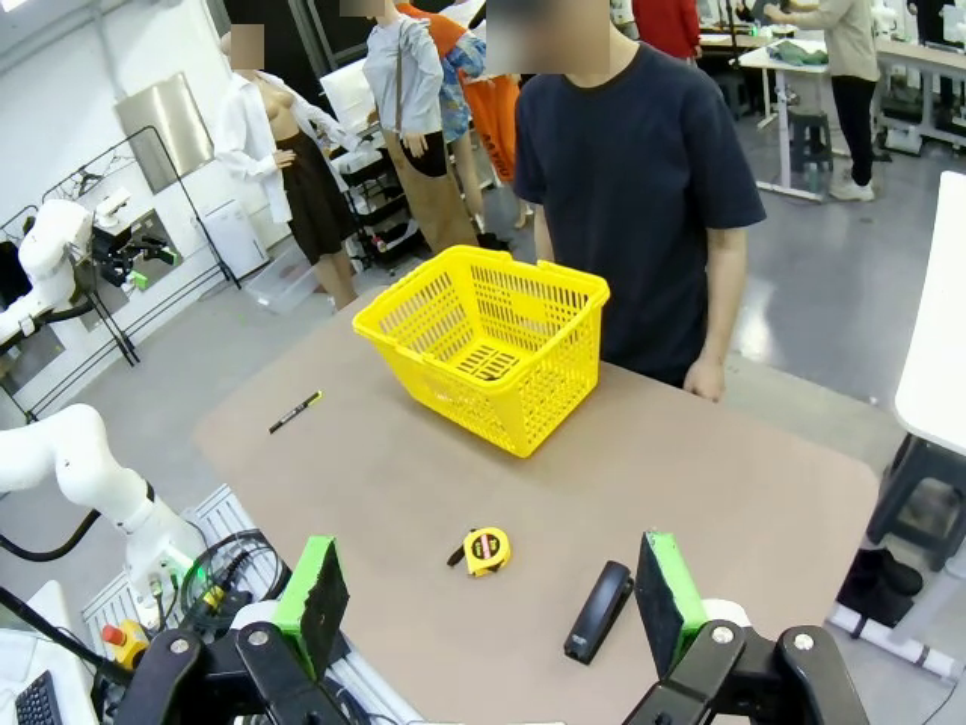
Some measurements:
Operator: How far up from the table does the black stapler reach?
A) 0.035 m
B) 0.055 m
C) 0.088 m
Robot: B
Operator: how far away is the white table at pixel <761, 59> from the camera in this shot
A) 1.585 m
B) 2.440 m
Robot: B
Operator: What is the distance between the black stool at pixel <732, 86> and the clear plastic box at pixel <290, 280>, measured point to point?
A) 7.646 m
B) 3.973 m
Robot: B
